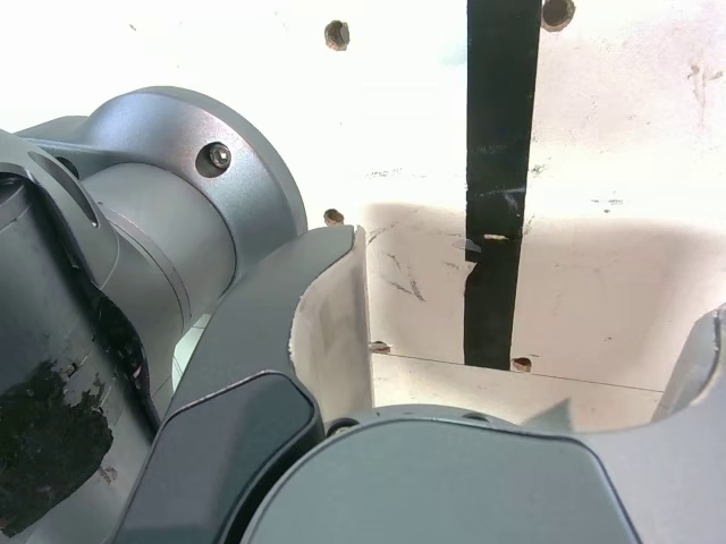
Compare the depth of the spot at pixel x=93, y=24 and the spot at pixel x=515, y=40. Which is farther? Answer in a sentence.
Measured from the camera, the farther of the spot at pixel x=93, y=24 and the spot at pixel x=515, y=40 is the spot at pixel x=93, y=24.
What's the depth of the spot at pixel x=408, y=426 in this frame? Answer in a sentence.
The distance between the camera and the spot at pixel x=408, y=426 comes out to 6 centimeters.
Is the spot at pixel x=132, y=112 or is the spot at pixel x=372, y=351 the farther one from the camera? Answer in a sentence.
Between the spot at pixel x=372, y=351 and the spot at pixel x=132, y=112, the one that lies farther from the camera is the spot at pixel x=372, y=351.
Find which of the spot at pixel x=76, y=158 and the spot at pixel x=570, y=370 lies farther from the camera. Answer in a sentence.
Comparing the spot at pixel x=76, y=158 with the spot at pixel x=570, y=370, the object at greater depth is the spot at pixel x=570, y=370.
